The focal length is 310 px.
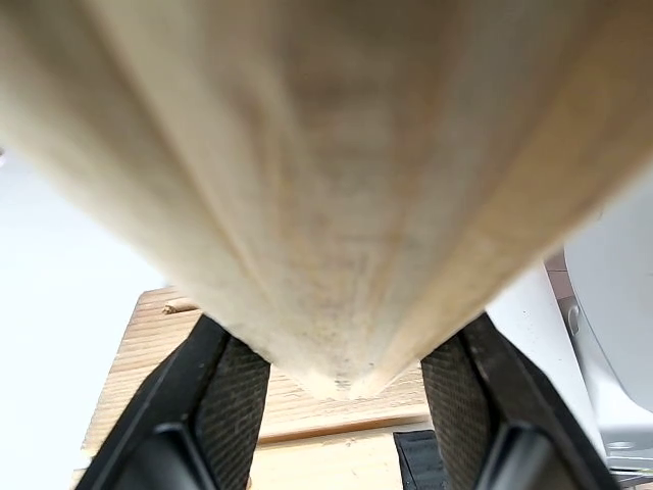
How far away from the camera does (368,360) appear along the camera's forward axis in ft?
0.23

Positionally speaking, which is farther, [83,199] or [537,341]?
[537,341]

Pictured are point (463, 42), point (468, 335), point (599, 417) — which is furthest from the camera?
point (599, 417)

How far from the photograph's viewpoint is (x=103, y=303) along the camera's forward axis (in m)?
0.32

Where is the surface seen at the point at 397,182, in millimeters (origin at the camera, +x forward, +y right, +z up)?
(37, 7, 10)

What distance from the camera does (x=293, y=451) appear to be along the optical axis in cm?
19.0

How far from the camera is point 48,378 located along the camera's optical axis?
10.76 inches

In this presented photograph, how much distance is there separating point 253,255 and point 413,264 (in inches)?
0.97

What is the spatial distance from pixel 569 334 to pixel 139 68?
0.995ft

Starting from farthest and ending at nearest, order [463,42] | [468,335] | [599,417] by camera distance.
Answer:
[599,417]
[468,335]
[463,42]

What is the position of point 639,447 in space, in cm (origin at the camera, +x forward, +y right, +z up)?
(20.0, 20.3, -12.2)

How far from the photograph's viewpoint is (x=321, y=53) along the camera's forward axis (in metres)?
0.03

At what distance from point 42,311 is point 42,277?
0.06 metres

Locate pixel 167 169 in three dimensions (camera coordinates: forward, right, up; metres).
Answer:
(0.037, -0.020, 0.011)

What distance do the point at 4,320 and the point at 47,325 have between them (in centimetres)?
6.1

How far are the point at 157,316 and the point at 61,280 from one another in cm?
20.8

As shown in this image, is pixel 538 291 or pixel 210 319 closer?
pixel 210 319

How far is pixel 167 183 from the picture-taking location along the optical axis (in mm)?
39

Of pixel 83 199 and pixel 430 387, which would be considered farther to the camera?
pixel 430 387

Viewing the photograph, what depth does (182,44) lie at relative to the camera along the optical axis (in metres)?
0.03

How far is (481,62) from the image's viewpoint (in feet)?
0.10

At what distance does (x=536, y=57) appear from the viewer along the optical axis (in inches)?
1.16
